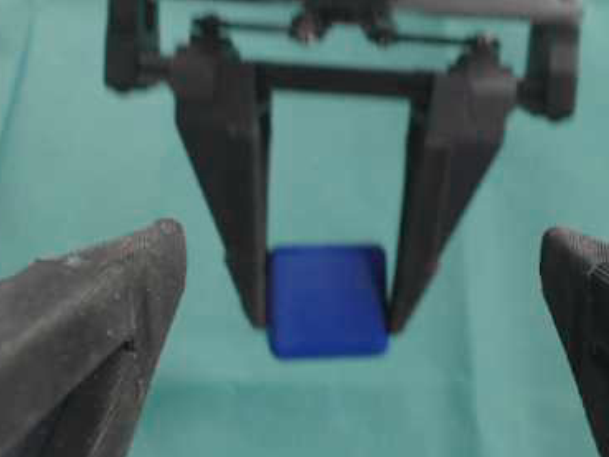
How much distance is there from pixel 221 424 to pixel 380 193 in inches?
5.92

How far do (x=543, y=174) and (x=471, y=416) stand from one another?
150 mm

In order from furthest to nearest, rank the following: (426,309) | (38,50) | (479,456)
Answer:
1. (38,50)
2. (426,309)
3. (479,456)

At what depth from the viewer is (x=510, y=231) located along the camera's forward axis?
533mm

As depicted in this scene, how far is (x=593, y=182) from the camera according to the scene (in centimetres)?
55.3

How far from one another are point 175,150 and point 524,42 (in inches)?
8.47

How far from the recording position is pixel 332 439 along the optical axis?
46.5 centimetres

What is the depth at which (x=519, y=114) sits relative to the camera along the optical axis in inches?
22.77

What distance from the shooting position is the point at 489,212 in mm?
540

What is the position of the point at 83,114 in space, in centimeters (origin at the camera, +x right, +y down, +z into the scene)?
(-11.9, -6.2, 57.3)

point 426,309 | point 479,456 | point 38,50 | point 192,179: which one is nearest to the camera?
point 479,456

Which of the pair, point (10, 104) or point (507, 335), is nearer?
point (507, 335)

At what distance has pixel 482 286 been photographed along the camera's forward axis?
513 mm

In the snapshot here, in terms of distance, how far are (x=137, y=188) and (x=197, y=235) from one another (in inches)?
1.71

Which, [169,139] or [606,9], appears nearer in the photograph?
[169,139]

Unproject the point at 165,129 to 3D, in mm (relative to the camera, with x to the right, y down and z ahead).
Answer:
(-74, -53, 568)

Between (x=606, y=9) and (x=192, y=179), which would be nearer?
(x=192, y=179)

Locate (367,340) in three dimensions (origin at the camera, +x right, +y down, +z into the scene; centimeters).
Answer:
(1.7, 3.1, 29.1)

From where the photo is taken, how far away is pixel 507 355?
49.1 centimetres

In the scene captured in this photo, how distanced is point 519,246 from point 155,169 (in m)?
0.192

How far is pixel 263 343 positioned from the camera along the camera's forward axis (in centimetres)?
49.4

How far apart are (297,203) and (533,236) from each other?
0.122 meters

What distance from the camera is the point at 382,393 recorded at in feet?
1.569
